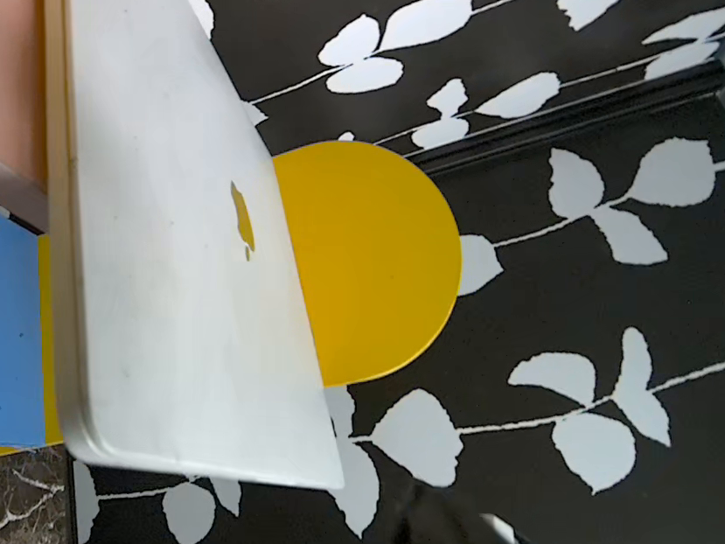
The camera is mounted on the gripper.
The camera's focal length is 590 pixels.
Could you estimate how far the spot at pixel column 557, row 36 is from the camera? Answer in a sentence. The camera sees the spot at pixel column 557, row 36 at a depth of 733mm.
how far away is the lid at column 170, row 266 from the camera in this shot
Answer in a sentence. The depth of the lid at column 170, row 266 is 162mm.
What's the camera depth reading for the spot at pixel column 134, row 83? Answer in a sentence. The camera is separated from the spot at pixel column 134, row 83 by 165mm.
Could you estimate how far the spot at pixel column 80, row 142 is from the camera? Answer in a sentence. The spot at pixel column 80, row 142 is at a depth of 120mm.
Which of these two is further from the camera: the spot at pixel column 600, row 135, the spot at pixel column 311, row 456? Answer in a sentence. Of the spot at pixel column 600, row 135 and the spot at pixel column 311, row 456, the more remote from the camera is the spot at pixel column 600, row 135.
